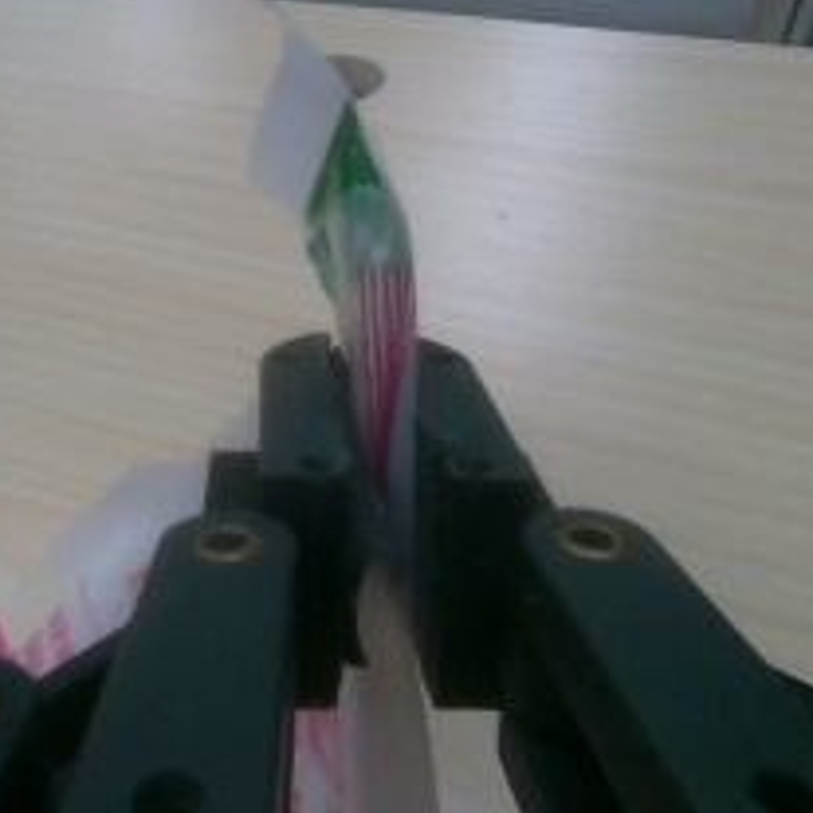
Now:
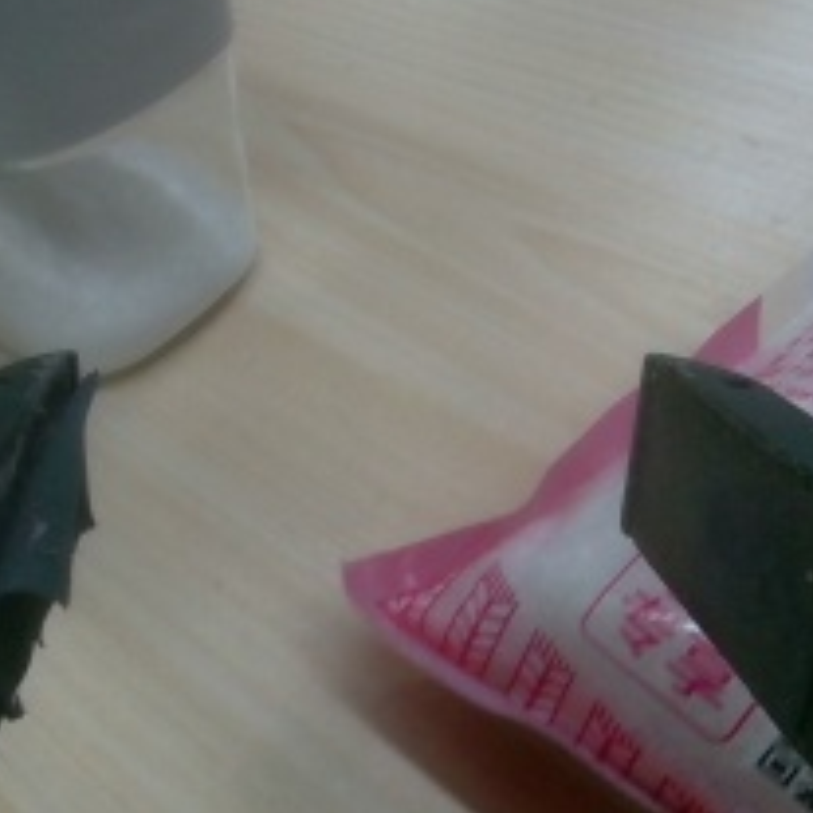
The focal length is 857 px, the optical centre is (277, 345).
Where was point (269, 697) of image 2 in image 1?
out of view
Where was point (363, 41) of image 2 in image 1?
out of view
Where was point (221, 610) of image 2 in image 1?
out of view
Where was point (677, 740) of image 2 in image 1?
out of view
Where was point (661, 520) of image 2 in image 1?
on the gripper
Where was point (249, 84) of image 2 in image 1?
out of view
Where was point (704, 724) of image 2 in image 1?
out of view
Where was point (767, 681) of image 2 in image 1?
on the gripper
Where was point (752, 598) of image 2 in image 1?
on the gripper
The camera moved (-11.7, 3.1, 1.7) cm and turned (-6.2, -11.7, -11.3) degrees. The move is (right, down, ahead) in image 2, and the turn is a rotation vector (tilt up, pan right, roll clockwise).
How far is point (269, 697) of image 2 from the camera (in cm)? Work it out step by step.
Match in image 1: out of view, so can't triangulate
Depth ≈ 15.9 cm
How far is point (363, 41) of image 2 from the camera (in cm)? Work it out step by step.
Match in image 1: out of view, so can't triangulate
Depth ≈ 31.5 cm
